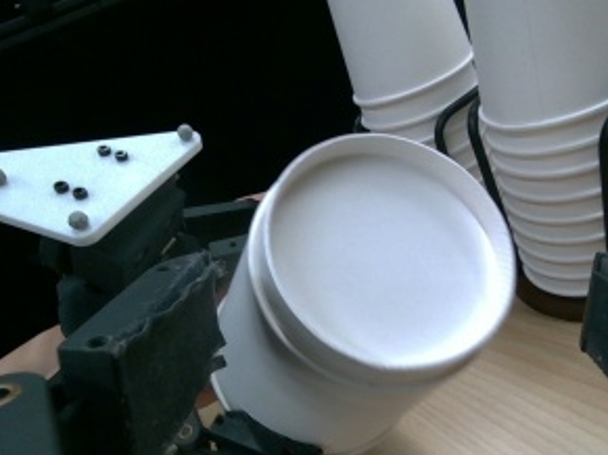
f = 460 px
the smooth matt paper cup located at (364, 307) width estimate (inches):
2
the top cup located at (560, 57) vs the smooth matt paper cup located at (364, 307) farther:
top cup
